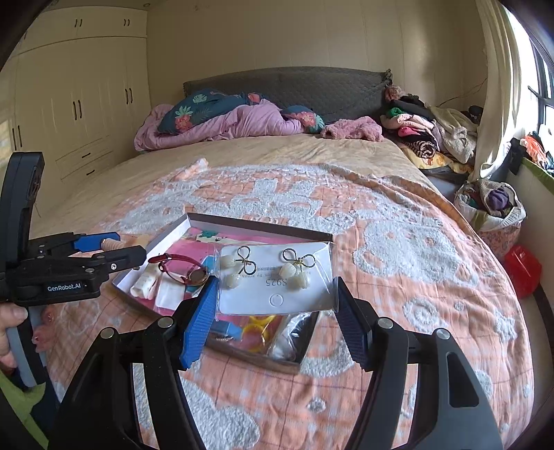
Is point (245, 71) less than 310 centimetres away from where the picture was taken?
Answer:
yes
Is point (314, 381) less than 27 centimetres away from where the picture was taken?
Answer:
yes
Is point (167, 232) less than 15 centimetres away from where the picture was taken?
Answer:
no
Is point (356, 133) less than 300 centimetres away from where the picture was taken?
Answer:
yes
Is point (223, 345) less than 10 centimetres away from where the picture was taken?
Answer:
no
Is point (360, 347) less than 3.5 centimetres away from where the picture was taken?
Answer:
no
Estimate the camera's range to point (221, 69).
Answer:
about 181.9 centimetres
